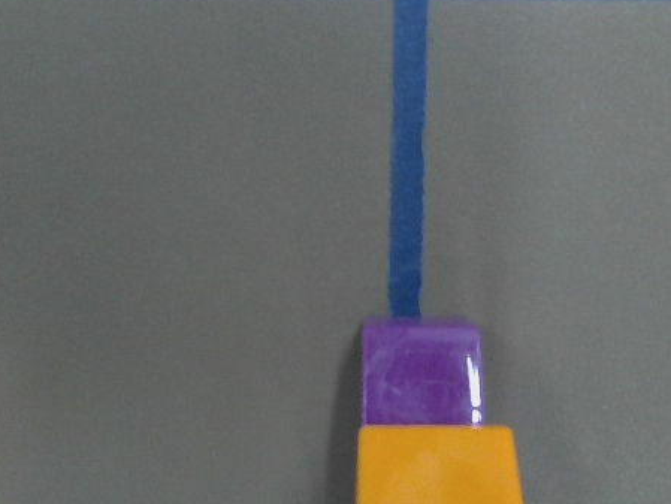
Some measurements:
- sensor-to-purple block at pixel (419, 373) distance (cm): 17.8
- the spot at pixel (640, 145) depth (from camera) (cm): 19.6
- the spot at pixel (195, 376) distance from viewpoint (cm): 20.8
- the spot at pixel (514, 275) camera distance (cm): 20.0
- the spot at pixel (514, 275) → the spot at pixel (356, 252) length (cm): 4.7
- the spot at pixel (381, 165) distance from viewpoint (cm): 20.2
